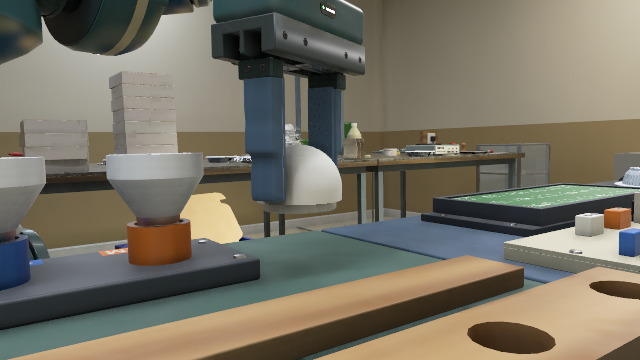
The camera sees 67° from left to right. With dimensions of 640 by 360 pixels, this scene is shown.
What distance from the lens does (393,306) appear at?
21.8 cm

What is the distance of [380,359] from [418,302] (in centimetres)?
8.8

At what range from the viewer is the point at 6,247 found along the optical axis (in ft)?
0.804

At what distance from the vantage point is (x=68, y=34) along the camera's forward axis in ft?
1.777

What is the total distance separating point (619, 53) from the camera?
3756 mm

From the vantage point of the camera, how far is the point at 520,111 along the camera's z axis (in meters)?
4.467

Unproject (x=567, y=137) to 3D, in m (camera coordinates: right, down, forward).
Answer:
(2.102, -0.361, 4.125)

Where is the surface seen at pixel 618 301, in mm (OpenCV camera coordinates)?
(117, 48, 190)

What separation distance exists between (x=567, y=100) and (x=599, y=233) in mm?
4252

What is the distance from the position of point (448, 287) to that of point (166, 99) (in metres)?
1.943

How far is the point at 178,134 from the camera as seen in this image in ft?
14.834

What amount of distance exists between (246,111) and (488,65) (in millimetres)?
4854

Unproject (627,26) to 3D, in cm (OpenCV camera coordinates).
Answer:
(234.2, -116.9, 370.0)

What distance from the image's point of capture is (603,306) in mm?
185

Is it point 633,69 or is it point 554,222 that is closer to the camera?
point 554,222

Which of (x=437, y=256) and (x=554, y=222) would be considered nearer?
(x=437, y=256)

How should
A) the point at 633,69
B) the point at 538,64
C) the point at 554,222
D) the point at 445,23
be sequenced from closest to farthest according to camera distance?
the point at 554,222 < the point at 633,69 < the point at 538,64 < the point at 445,23

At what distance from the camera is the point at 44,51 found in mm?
3869

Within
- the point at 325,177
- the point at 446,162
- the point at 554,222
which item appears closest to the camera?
the point at 325,177

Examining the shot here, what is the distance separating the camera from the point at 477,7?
478.0 centimetres

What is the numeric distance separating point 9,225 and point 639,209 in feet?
1.498

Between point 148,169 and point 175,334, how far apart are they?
11.7 centimetres

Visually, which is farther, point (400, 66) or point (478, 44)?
point (400, 66)
